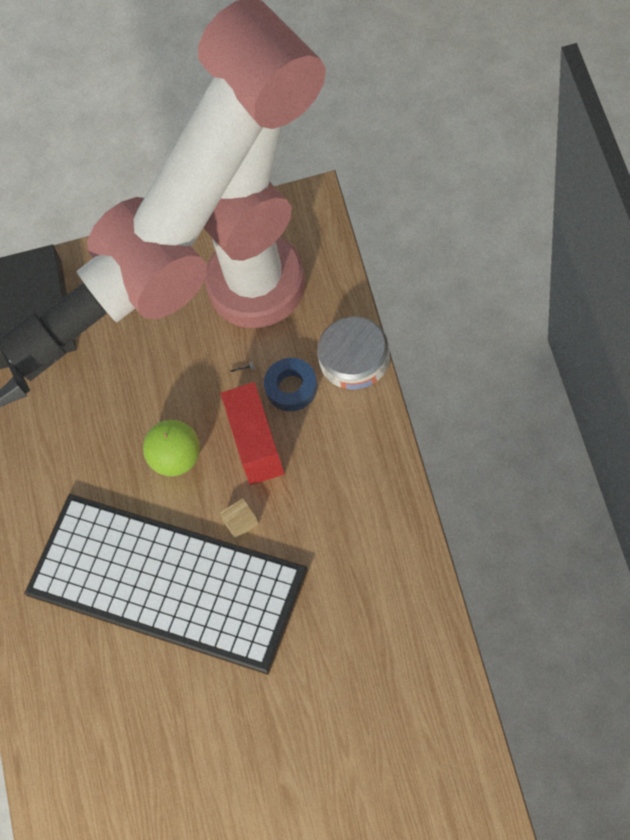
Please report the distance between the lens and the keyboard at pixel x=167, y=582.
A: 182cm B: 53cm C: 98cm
A
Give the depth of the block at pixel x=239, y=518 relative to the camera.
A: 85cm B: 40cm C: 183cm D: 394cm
C
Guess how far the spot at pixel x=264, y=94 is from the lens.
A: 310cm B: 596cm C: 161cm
C
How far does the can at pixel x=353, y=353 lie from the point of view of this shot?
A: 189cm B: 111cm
A
